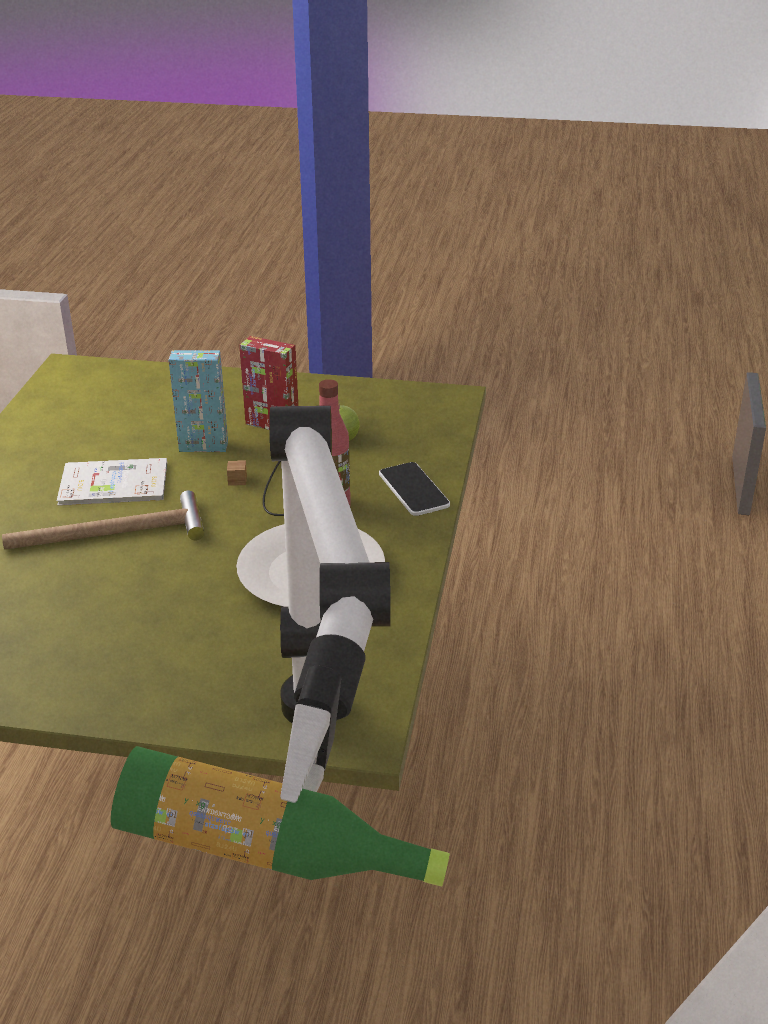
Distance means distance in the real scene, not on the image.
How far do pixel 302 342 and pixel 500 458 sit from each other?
0.946 meters

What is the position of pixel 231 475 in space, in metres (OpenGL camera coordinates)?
(-0.262, 0.063, -2.183)

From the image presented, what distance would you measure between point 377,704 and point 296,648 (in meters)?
0.173

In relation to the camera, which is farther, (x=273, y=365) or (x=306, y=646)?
(x=273, y=365)

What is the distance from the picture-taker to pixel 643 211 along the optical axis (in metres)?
5.143

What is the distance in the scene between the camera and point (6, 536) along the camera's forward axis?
202.9cm

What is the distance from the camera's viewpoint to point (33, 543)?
6.689 feet

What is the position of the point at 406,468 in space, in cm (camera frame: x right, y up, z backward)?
(3.9, 7.6, -222.0)

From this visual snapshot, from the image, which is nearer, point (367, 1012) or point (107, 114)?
point (367, 1012)

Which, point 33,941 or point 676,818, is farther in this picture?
point 676,818

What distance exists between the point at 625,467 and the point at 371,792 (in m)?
1.398

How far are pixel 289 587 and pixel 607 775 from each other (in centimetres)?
120.3

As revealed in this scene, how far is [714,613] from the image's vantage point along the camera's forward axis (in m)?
3.005

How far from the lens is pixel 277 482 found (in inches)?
86.65

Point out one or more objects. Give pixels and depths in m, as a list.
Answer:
- phone (414, 488): 2.167 m
- box (198, 401): 2.227 m

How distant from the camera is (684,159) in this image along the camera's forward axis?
18.567ft

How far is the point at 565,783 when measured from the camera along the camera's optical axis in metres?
2.560

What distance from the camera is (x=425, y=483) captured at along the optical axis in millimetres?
2180
